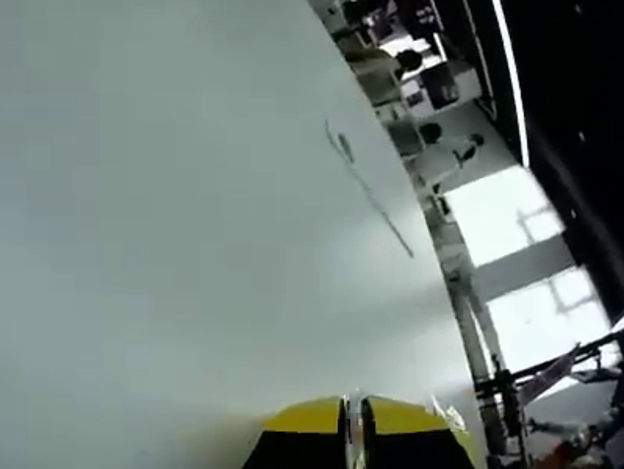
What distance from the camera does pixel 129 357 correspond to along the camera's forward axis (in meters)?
0.080

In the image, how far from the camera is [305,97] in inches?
13.52

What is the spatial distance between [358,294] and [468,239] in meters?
5.383

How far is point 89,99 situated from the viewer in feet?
0.307

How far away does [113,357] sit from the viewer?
0.247 ft

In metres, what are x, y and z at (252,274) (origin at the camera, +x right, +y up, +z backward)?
(-0.028, -0.018, -0.151)

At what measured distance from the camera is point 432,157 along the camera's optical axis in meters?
3.260

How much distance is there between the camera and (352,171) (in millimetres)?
404

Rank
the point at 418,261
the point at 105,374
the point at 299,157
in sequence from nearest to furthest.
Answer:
1. the point at 105,374
2. the point at 299,157
3. the point at 418,261

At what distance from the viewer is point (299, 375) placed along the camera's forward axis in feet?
0.487

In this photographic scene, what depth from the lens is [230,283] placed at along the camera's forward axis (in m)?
0.135

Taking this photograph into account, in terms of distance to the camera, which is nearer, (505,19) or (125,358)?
(125,358)

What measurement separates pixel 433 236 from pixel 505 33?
315.0cm

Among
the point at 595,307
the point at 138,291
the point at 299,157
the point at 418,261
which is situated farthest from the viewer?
the point at 595,307

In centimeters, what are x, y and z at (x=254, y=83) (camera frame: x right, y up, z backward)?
(-4.7, 11.4, -23.2)

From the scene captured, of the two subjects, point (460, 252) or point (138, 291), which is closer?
point (138, 291)

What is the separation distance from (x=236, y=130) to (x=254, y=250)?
0.076m

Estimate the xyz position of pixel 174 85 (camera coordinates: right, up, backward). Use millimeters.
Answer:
(-70, 74, -143)

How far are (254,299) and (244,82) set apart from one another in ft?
0.521

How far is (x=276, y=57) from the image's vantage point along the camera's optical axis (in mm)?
304

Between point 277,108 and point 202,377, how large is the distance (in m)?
0.219

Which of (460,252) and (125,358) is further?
(460,252)

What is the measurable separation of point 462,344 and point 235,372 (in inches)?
32.20
